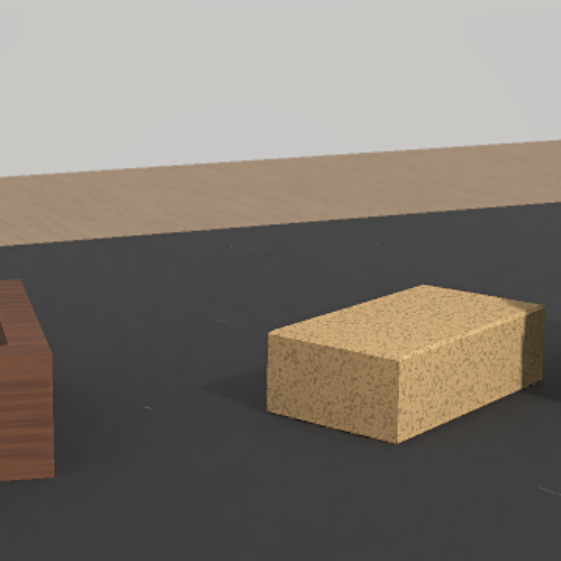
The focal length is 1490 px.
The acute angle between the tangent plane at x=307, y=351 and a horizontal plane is 90°.
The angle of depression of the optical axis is 12°.
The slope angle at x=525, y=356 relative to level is 90°.
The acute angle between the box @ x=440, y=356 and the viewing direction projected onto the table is 38°.
